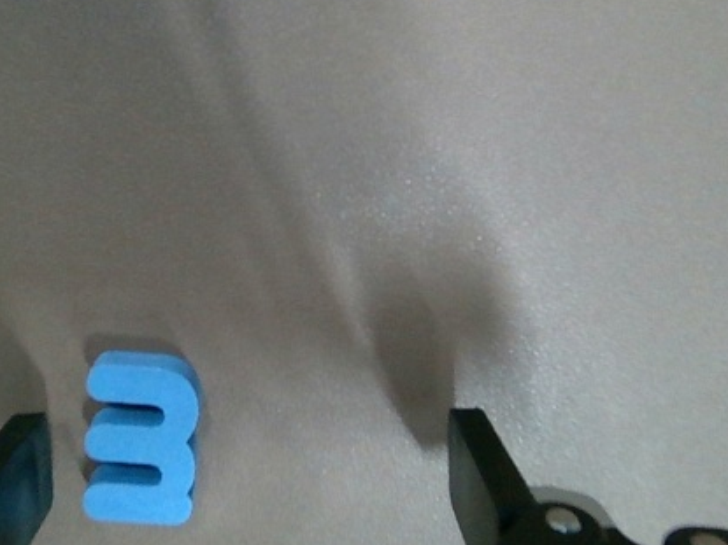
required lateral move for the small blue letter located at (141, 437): Left.
